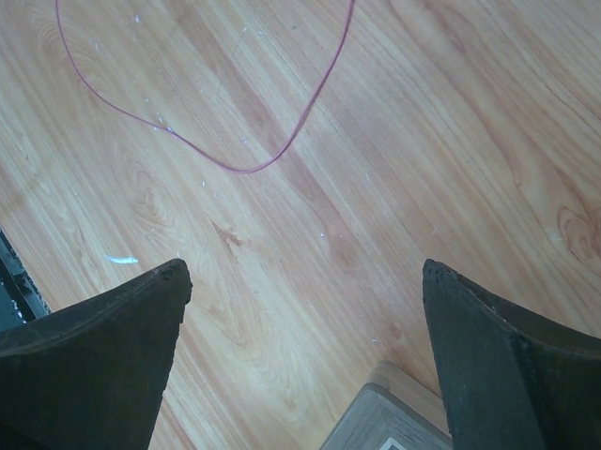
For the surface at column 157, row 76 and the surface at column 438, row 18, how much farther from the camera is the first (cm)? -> 7.7 cm
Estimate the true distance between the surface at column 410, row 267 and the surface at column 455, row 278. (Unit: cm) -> 8.4 cm
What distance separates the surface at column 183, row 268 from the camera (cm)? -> 14.7 cm
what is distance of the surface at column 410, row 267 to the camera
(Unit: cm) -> 20.0 cm
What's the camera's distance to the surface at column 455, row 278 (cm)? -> 11.7 cm
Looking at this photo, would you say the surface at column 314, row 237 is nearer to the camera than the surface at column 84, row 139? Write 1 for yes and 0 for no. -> 1
